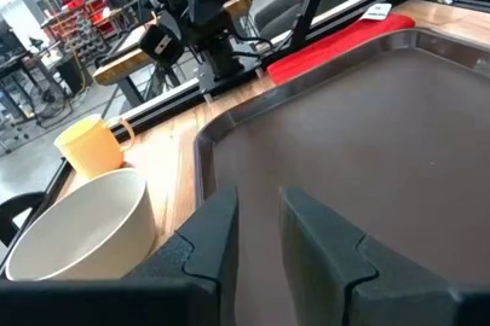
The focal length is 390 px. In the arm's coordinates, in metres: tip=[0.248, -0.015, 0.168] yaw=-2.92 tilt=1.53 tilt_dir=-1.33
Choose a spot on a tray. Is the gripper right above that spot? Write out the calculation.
Tray: at (419, 146)
Going straight down, the gripper lands: below the image
Offset right in the image ≈ 0.110 m
Offset up in the image ≈ 0.243 m
Image right, in the arm's axes = (cos(yaw), sin(yaw)) = (cos(-2.92), sin(-2.92)) = (-0.976, -0.220)
Image up, in the arm's axes = (-sin(yaw), cos(yaw)) = (0.220, -0.976)
Move = offset right * image right + offset up * image up = 0.110 * (-0.976, -0.220) + 0.243 * (0.220, -0.976) = (-0.054, -0.261) m
Target = tip + move = (0.248, -0.015) + (-0.054, -0.261) = (0.194, -0.276) m
Distance to move = sqrt((-0.054)^2 + (-0.261)^2) = 0.267 m
Lined up (within 0.02 m)? 0.267 >= 0.02, so no
